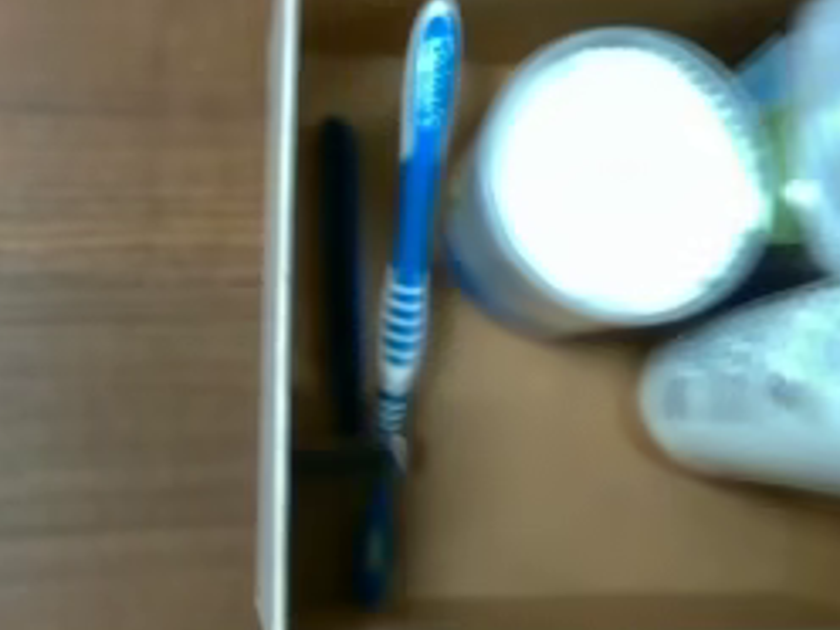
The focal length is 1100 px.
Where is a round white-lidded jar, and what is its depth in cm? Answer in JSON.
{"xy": [607, 221], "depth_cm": 29.2}
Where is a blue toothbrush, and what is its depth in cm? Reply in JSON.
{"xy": [435, 38], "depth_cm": 30.9}
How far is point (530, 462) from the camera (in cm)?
36.4
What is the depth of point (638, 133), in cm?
29.3
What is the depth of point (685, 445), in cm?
32.5
